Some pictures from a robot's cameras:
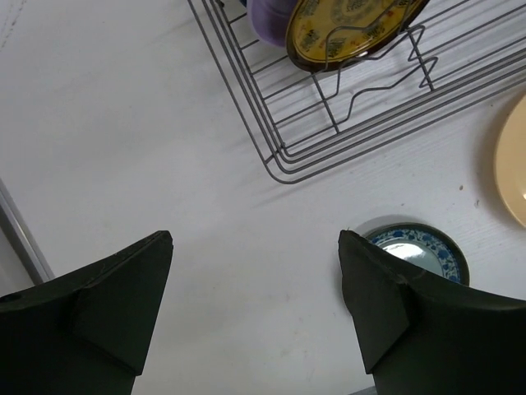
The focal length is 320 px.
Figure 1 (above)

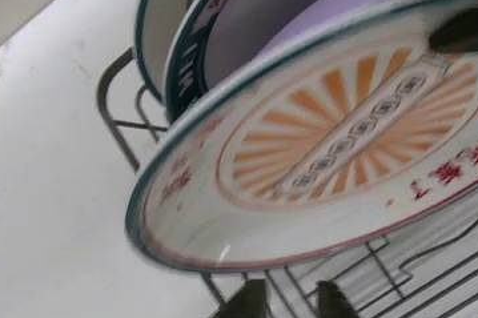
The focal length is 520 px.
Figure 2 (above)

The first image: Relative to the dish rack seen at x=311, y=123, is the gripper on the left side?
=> Yes.
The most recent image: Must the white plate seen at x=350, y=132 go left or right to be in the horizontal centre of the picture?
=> left
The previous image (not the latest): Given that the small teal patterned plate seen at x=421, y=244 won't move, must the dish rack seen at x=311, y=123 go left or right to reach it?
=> right
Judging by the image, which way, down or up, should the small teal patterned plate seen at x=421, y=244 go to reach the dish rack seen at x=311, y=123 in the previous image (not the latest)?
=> up
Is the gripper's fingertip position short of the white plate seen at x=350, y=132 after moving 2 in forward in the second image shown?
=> Yes.
